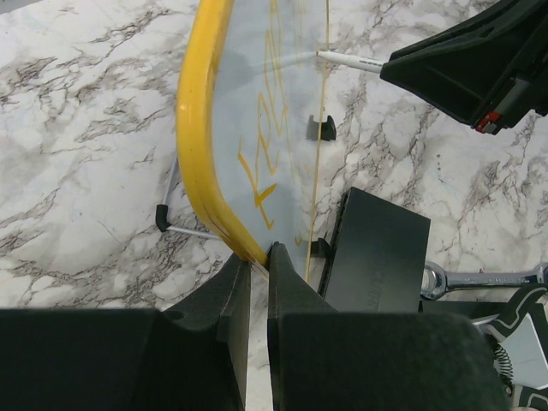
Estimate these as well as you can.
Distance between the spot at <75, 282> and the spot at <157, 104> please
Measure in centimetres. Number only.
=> 19.5
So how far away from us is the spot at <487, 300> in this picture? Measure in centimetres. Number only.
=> 38.6
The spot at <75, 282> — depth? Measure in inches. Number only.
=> 11.3
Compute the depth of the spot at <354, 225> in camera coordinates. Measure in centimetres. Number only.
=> 34.5
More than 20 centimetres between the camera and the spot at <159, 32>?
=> Yes.
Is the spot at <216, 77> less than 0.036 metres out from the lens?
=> No.
